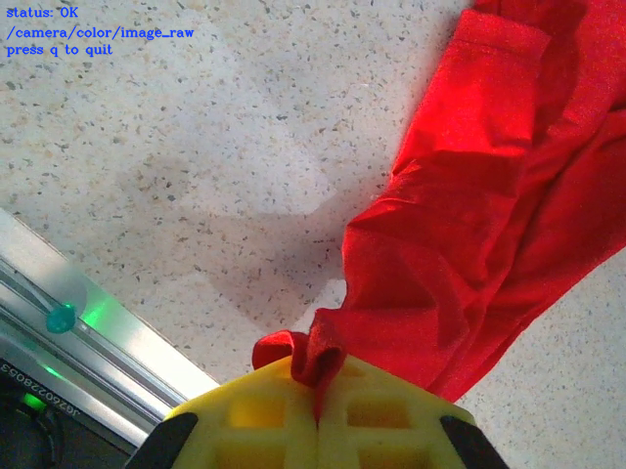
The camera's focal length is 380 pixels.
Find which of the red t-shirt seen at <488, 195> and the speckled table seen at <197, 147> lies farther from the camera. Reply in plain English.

Farther: the red t-shirt

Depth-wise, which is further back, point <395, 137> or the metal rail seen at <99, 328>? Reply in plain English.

I'd go with point <395, 137>.

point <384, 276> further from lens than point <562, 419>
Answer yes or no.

No

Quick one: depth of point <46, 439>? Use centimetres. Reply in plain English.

About 17.7 cm.

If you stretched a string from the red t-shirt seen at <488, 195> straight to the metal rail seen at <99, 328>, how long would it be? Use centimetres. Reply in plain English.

I get 24.5 cm.

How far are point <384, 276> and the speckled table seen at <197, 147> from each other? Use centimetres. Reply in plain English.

Roughly 12.1 cm.

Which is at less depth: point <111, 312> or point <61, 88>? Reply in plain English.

Pretty sure it's point <61, 88>.

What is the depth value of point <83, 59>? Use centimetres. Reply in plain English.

That's 18.1 cm.

